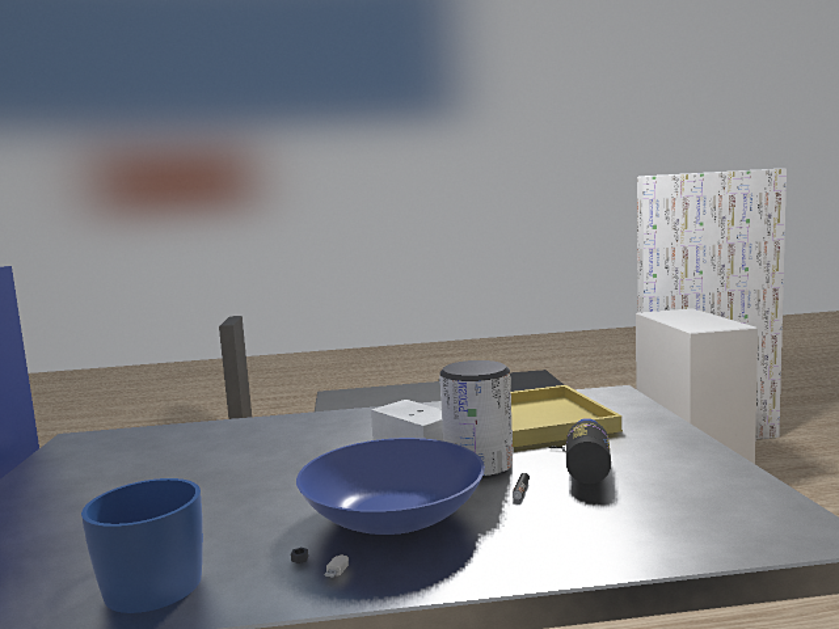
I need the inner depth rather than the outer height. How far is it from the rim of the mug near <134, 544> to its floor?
6.9 cm
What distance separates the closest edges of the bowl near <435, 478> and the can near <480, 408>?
1.3 cm
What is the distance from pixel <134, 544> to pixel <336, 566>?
15.0 cm
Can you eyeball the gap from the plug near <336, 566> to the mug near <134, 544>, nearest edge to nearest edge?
9.8 cm
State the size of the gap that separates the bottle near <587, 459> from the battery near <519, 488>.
3.8 cm
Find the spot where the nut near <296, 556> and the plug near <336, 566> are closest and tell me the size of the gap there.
2.5 cm
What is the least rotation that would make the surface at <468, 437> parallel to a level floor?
90°
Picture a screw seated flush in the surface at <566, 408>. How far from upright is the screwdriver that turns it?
1°
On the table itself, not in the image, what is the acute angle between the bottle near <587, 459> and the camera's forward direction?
14°
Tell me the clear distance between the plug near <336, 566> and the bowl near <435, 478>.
2.5 cm
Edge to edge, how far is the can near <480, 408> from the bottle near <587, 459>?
5.5 cm
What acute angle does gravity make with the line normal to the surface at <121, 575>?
84°
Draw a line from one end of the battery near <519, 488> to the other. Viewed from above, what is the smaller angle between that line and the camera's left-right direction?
72°
